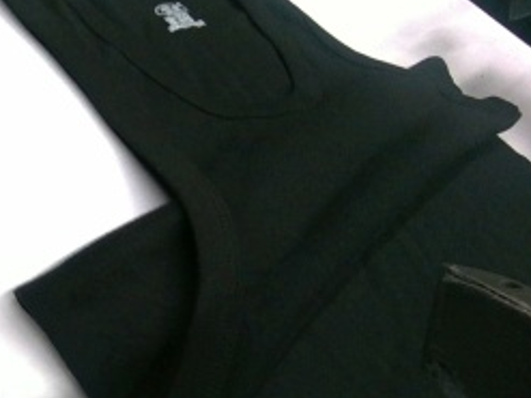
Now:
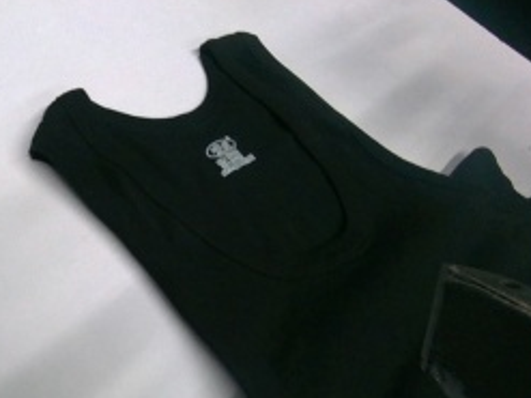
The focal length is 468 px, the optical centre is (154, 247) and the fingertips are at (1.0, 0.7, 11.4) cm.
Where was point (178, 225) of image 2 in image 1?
[117, 56]
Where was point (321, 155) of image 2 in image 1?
[273, 34]
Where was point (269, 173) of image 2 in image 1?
[218, 37]
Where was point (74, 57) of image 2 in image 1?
out of view
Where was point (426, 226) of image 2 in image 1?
[373, 104]
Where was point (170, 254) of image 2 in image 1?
[106, 76]
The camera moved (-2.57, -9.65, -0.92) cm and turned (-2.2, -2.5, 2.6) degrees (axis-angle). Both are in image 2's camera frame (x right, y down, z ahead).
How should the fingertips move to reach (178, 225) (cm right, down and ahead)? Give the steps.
Match in image 1: (117, 56)
Lens distortion: small
With the camera's turn undone = (117, 56) rotated by (2.2, 2.5, -2.6) degrees = (128, 37)
Shift in y = 37 - 225 = -188 px
Pixels from centre = 37 - 247 = -210 px
Depth = (focal length * move down - pixels from centre * move ahead) / shift = (468 * (-9.65) - (-210) * (-0.92)) / (-188) = (-4516.2 - 193.2) / (-188) = -4709.4 / (-188) = 25.0 cm
Right of the camera = (x - centre x) * depth / focal length = (178 - 154) * 25.0 / 468 = 1.3 cm
Down from the camera = (y - centre y) * depth / focal length = (225 - 247) * 25.0 / 468 = -1.2 cm
From the fingertips = (right, down, depth) - fingertips = (1.3, -1.2, 25.0) - (1.0, 0.7, 11.4) = (0.3, -1.9, 13.6) cm
Between the fingers? no
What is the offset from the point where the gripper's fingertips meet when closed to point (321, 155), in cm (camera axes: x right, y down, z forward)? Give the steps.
Match in image 1: (273, 34)
Lens distortion: small
With the camera's turn undone = (273, 34) rotated by (2.2, 2.5, -2.6) degrees = (287, 3)
Shift in y = 3 - 155 = -152 px
Pixels from centre = 3 - 247 = -244 px
Depth = (focal length * move down - pixels from centre * move ahead) / shift = (468 * (-9.65) - (-244) * (-0.92)) / (-152) = (-4516.2 - 224.48) / (-152) = -4740.68 / (-152) = 31.2 cm
Right of the camera = (x - centre x) * depth / focal length = (321 - 154) * 31.2 / 468 = 11.1 cm
Down from the camera = (y - centre y) * depth / focal length = (155 - 247) * 31.2 / 468 = -6.1 cm
From the fingertips = (right, down, depth) - fingertips = (11.1, -6.1, 31.2) - (1.0, 0.7, 11.4) = (10.1, -6.8, 19.8) cm
Between the fingers? no
